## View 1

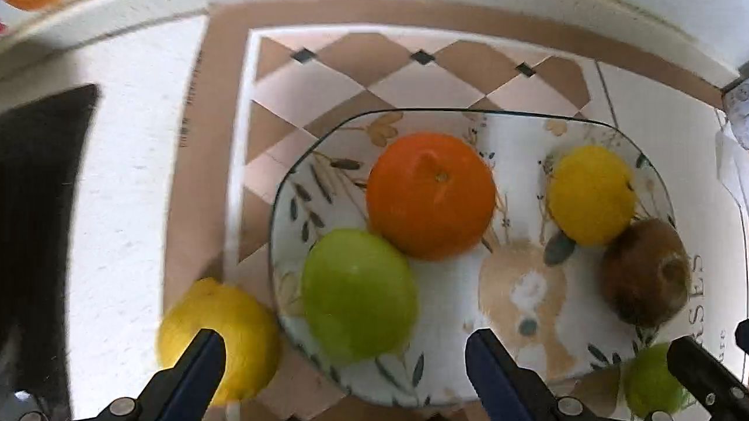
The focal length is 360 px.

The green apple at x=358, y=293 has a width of 50mm.
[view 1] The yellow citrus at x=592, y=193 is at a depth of 155mm.
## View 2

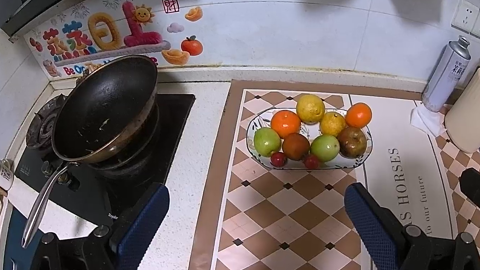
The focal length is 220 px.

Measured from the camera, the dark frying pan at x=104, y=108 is 490mm away.
